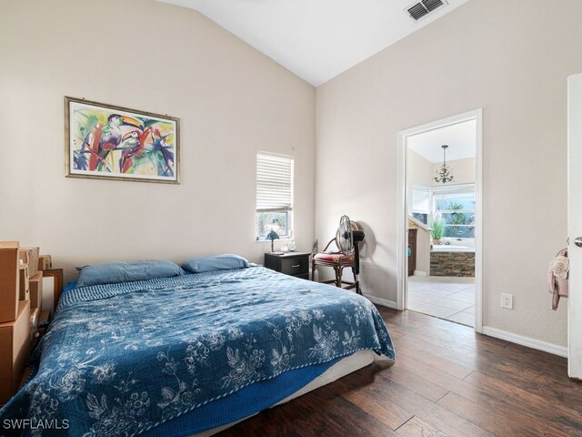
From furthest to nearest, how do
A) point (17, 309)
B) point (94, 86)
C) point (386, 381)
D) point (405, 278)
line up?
point (405, 278), point (94, 86), point (386, 381), point (17, 309)

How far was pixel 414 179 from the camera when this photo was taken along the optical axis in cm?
688

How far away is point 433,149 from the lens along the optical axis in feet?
22.0

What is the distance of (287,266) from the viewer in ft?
13.2

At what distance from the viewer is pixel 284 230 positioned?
4.55 meters

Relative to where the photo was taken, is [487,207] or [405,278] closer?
[487,207]

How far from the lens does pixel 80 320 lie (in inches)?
69.7

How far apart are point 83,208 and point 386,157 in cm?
342

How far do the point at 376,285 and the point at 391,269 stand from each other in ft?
1.13

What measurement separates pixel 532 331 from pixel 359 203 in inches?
88.5

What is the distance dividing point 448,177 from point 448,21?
4533 mm

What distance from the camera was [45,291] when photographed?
2.66 meters

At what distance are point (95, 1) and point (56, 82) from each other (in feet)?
3.17

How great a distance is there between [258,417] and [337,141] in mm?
3663

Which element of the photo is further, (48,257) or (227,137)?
(227,137)

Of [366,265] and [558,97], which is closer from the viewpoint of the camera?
[558,97]

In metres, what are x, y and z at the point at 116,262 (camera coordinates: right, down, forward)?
(-1.66, 0.42, 2.87)

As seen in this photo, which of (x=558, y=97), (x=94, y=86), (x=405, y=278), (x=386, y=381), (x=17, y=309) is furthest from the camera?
(x=405, y=278)

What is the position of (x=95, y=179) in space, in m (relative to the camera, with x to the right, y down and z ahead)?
(-1.98, -0.39, 3.05)

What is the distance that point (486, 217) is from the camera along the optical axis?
2850 millimetres

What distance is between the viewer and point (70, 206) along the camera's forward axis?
293cm

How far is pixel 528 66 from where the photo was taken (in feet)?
8.47

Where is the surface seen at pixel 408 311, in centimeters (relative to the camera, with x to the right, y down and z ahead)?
(140, 111, 356)
